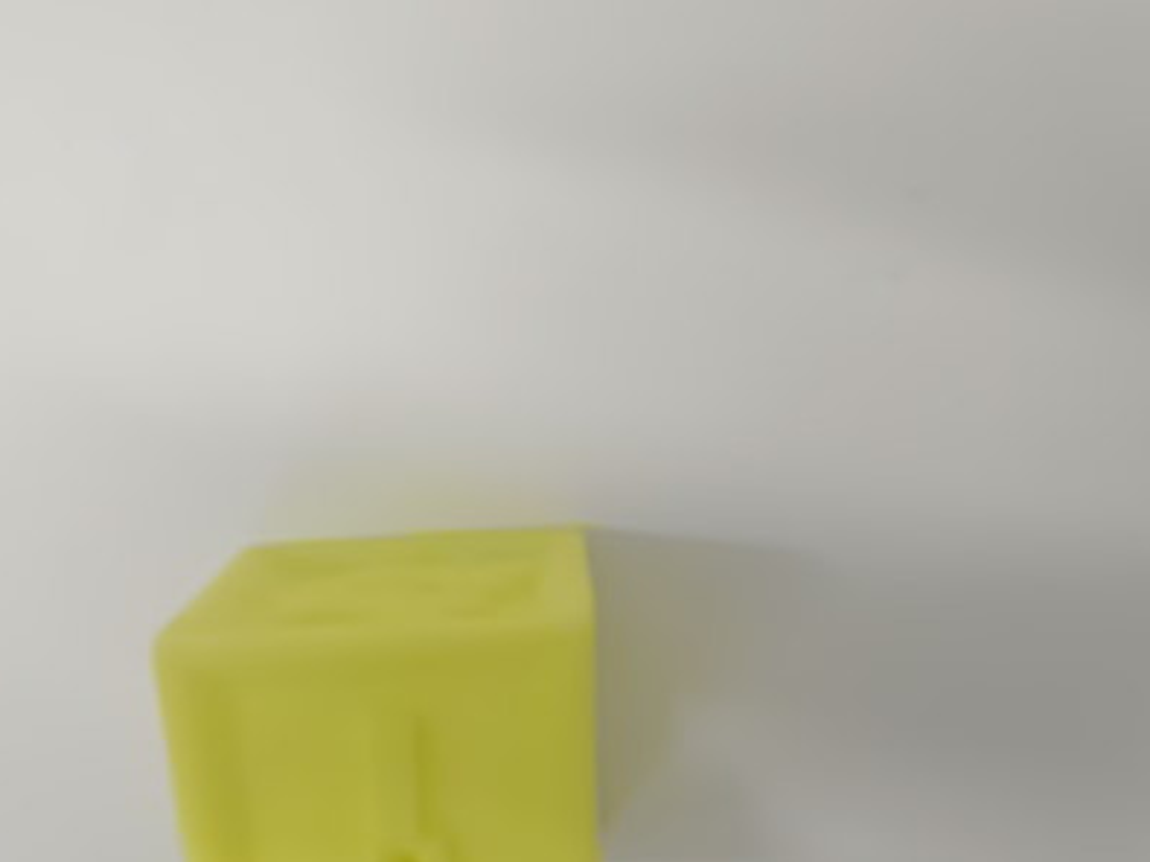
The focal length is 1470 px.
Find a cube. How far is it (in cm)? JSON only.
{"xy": [377, 703], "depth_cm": 18.5}
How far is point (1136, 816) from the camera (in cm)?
23.9
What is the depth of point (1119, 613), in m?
0.230
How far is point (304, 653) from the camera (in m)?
0.184
